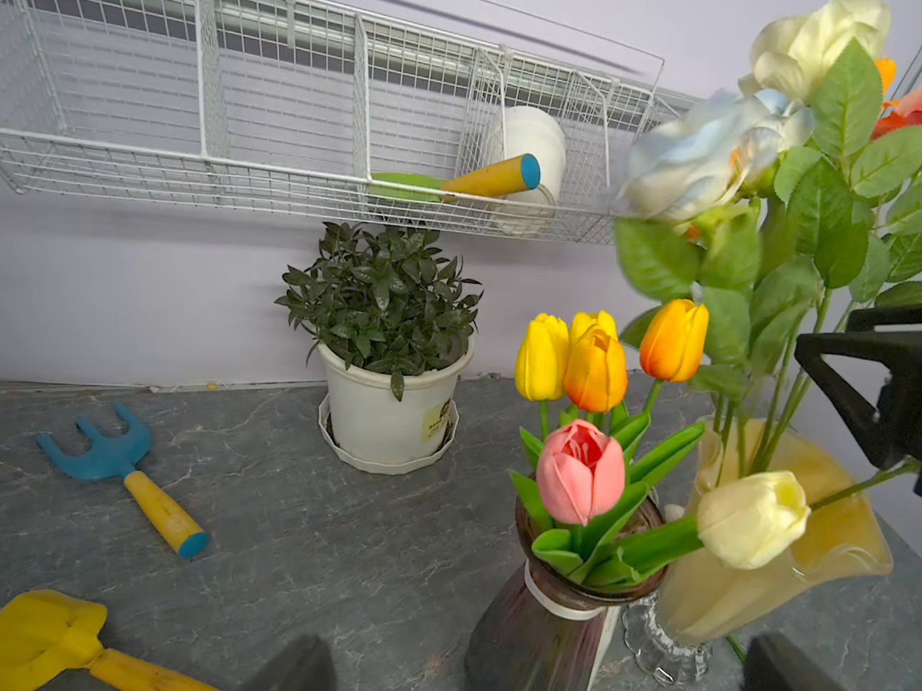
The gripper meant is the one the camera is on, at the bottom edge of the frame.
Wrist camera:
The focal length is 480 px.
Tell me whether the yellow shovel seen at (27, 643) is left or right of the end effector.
left
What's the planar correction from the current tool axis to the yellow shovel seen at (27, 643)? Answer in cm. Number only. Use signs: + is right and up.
[-35.5, -21.5]
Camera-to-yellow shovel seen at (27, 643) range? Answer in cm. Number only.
33.7
